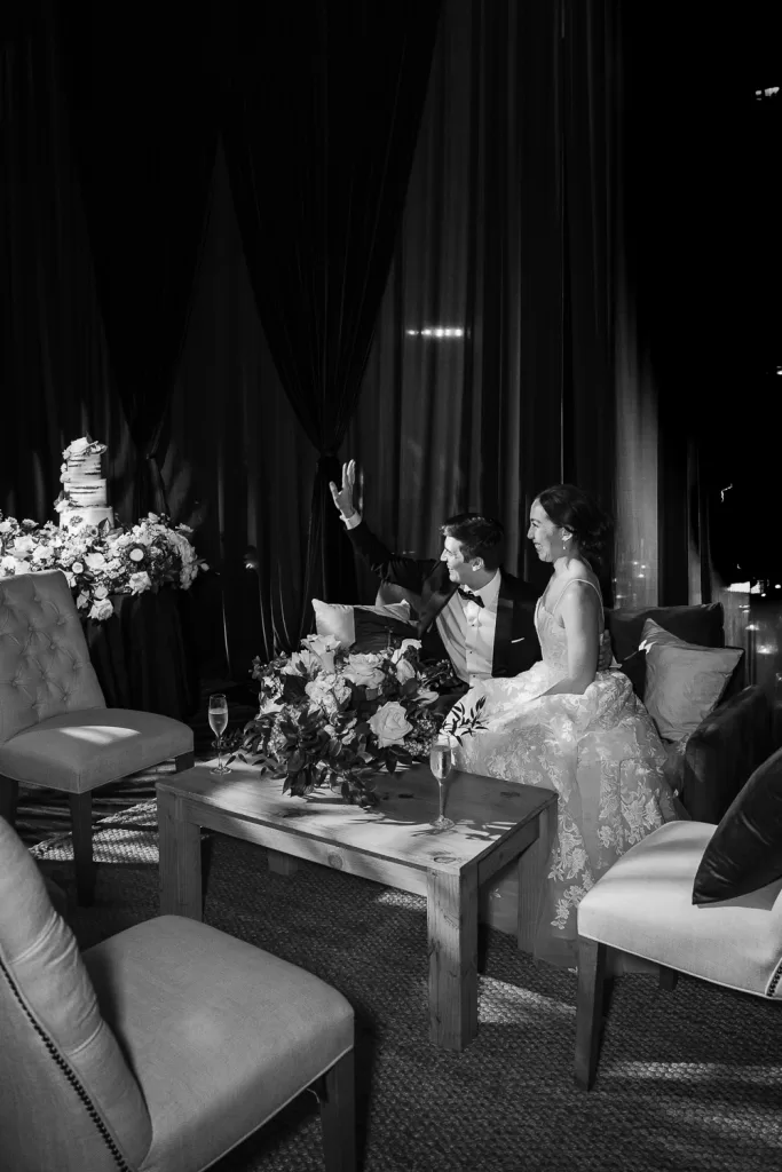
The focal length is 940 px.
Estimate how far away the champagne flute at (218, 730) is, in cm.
266.8
